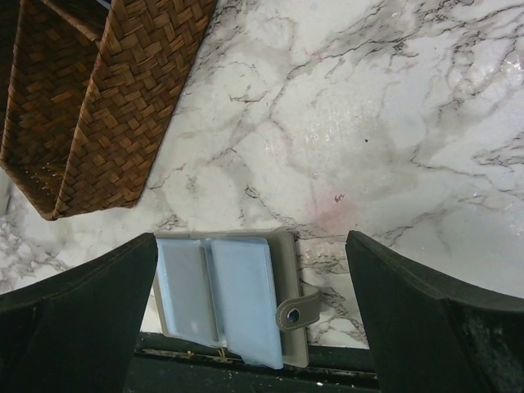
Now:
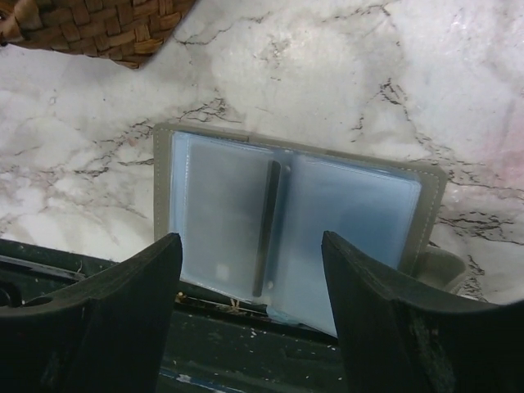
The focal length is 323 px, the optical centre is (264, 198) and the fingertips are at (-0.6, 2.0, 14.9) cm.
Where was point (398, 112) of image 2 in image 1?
[258, 202]
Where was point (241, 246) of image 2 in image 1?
[199, 306]
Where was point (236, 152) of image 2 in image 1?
[183, 245]
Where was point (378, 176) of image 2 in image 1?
[249, 244]
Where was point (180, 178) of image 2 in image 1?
[161, 266]
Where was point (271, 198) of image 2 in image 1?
[205, 271]
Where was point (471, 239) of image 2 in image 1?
[327, 275]
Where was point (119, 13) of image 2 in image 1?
[106, 188]
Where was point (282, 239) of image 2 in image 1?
[218, 297]
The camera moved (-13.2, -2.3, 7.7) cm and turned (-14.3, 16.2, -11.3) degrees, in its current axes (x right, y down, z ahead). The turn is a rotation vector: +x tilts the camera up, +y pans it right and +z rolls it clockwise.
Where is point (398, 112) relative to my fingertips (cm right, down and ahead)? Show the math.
In image 1: (258, 202)
Lens distortion: small
Without the rotation = (258, 202) rotated by (14.3, -16.2, 11.3) degrees = (170, 107)
Disparity in x = 170 − 398 = -228 px
Pixels from centre = 170 − 264 = -94 px
Depth = (focal length × move right − pixels from centre × move ahead) ÷ disparity = (323 × (-13.2) − (-94) × 7.7) ÷ (-228) = (-4263.6 − (-723.8)) ÷ (-228) = -3539.8 ÷ (-228) = 15.5 cm
Right of the camera = (x − centre x) × depth ÷ focal length = (398 − 264) × 15.5 ÷ 323 = 6.4 cm
Down from the camera = (y − centre y) × depth ÷ focal length = (112 − 198) × 15.5 ÷ 323 = -4.1 cm
From the fingertips = (right, down, depth) − fingertips = (6.4, -4.1, 15.5) − (-0.6, 2.0, 14.9) = (7.0, -6.1, 0.6) cm
Is that point where the fingertips would close? no
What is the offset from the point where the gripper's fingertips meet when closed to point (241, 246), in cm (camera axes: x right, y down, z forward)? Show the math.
In image 1: (199, 306)
Lens distortion: small
Without the rotation = (199, 306) rotated by (14.3, -16.2, 11.3) degrees = (87, 204)
Disparity in x = 87 − 241 = -154 px
Pixels from centre = 87 − 264 = -177 px
Depth = (focal length × move right − pixels from centre × move ahead) ÷ disparity = (323 × (-13.2) − (-177) × 7.7) ÷ (-154) = (-4263.6 − (-1362.9)) ÷ (-154) = -2900.7 ÷ (-154) = 18.8 cm
Right of the camera = (x − centre x) × depth ÷ focal length = (241 − 264) × 18.8 ÷ 323 = -1.3 cm
Down from the camera = (y − centre y) × depth ÷ focal length = (246 − 198) × 18.8 ÷ 323 = 2.8 cm
From the fingertips = (right, down, depth) − fingertips = (-1.3, 2.8, 18.8) − (-0.6, 2.0, 14.9) = (-0.7, 0.8, 3.9) cm
Is that point where the fingertips would close? no
